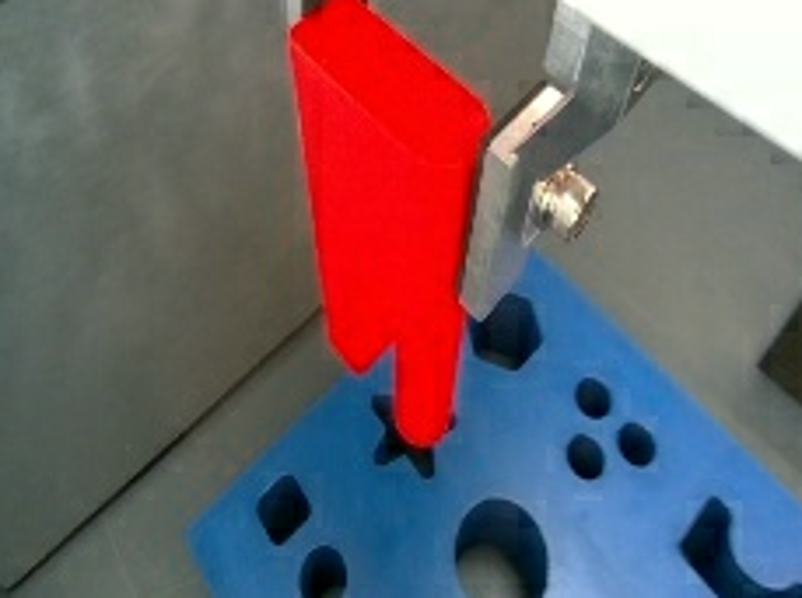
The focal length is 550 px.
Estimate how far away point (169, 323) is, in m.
0.336
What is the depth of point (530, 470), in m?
0.269
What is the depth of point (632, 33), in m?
0.070
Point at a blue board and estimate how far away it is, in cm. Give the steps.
Location: (674, 589)
Opposite edges: (218, 503), (796, 503)
Size in pixels = 796 − 218 = 578 px
Real size ≈ 27.5 cm
Depth = focal length × real size / size in pixels = 550 × 27.5 / 578 = 26.2 cm
